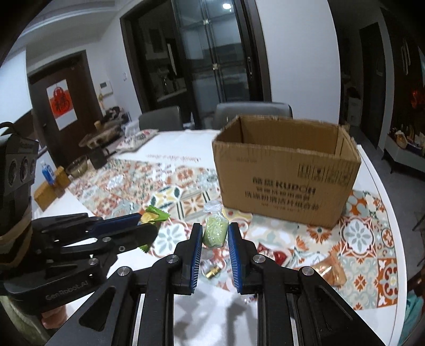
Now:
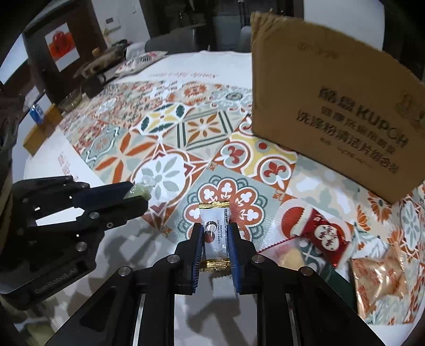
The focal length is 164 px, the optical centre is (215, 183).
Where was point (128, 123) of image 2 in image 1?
[139, 200]
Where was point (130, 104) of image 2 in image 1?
[137, 184]
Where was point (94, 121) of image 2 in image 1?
[108, 194]
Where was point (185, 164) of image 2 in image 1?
[185, 229]
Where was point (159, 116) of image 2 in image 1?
[163, 196]
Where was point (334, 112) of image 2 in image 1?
[264, 188]
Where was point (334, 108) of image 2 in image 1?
[262, 186]
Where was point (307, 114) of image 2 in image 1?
[250, 192]
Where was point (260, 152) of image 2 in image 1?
[229, 217]
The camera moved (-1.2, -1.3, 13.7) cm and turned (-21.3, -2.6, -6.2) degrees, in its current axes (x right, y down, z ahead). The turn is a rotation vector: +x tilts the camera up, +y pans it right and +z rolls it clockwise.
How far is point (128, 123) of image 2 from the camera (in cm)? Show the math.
Same point in image 1: (139, 200)
Lens distortion: too large to triangulate
Estimated depth ≈ 27.8 cm
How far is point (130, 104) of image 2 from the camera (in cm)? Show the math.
Same point in image 1: (137, 184)
Lens distortion: too large to triangulate
Estimated depth ≈ 32.7 cm
